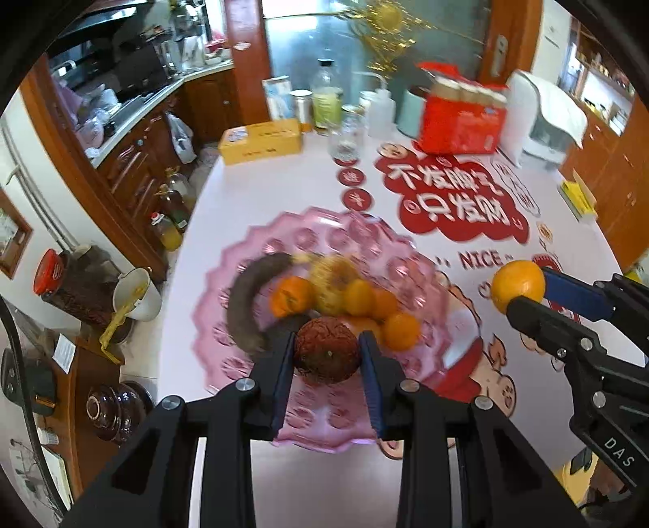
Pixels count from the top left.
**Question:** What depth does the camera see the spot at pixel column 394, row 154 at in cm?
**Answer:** About 51 centimetres.

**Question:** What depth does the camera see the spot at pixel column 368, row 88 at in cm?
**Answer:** About 55 centimetres.

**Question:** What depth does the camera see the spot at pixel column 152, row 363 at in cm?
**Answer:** About 96 centimetres.

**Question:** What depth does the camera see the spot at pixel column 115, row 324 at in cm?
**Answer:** About 84 centimetres.

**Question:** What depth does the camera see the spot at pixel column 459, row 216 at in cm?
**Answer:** About 41 centimetres.

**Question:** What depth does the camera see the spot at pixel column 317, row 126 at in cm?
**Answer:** About 54 centimetres.

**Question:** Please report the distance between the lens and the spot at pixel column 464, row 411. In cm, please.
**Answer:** Close to 7 centimetres.

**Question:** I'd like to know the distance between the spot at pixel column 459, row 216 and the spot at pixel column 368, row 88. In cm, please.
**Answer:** Roughly 46 centimetres in a straight line.

